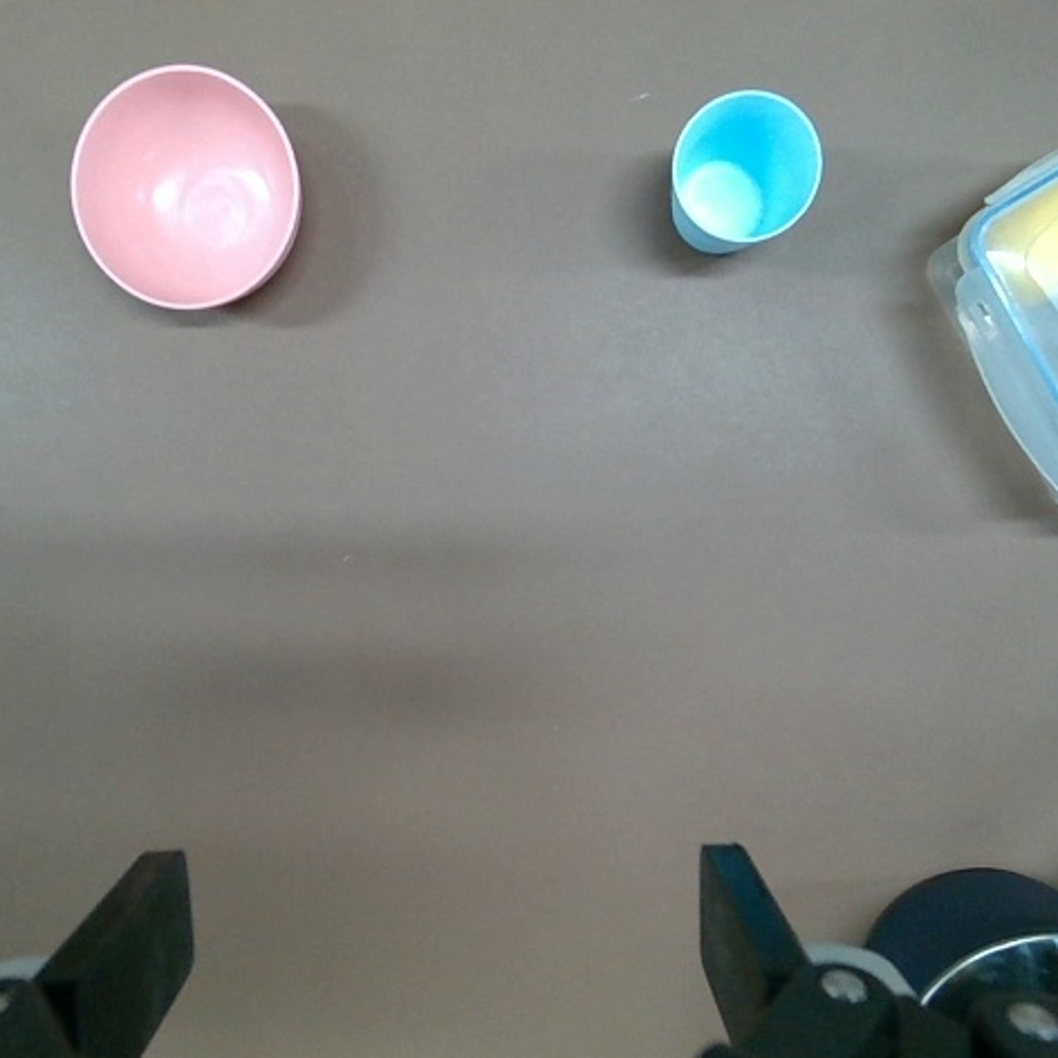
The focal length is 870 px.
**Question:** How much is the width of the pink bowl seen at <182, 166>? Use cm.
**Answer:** Around 12.9 centimeters, I'd say.

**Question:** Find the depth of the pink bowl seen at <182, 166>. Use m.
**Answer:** Estimated at 0.528 meters.

